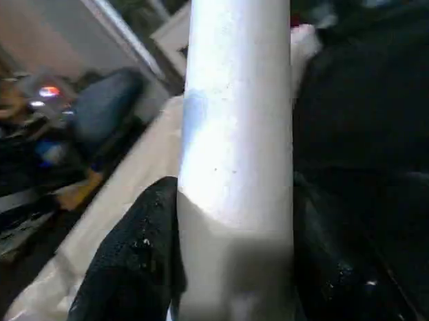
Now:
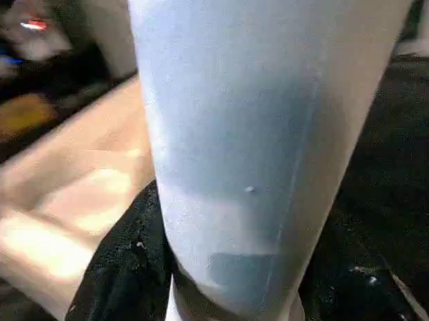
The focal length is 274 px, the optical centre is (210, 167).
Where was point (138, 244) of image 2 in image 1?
on the gripper
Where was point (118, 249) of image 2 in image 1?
on the gripper
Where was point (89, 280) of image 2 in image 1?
on the gripper
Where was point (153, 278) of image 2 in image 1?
on the gripper
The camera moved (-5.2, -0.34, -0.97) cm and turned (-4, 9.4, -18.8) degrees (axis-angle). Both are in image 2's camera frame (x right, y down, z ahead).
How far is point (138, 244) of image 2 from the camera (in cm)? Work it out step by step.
Same point in image 1: it moves with the camera, so can't triangulate
Depth ≈ 6.7 cm
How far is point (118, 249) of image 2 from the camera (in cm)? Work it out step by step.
Same point in image 1: it moves with the camera, so can't triangulate
Depth ≈ 6.5 cm
